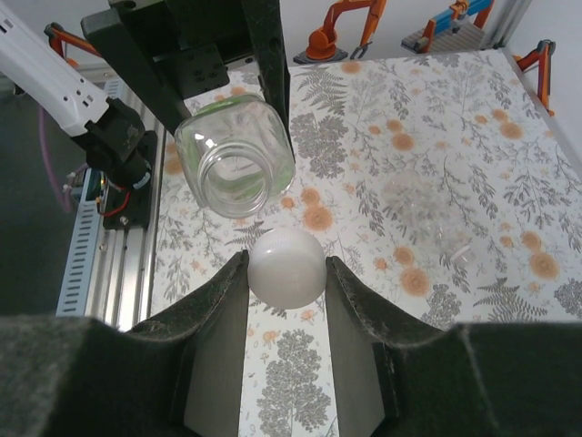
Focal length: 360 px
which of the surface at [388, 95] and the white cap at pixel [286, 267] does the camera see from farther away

The surface at [388, 95]

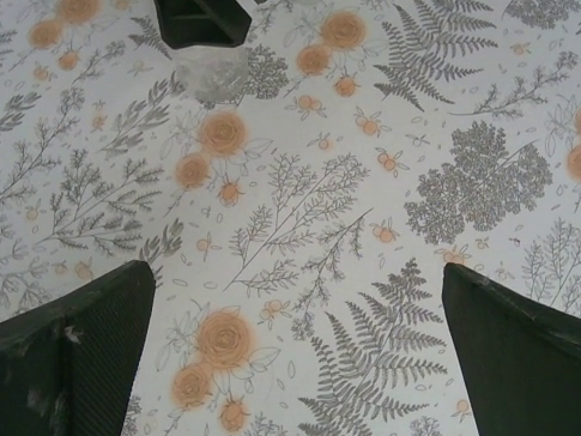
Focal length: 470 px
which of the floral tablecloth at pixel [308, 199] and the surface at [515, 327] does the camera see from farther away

The floral tablecloth at pixel [308, 199]

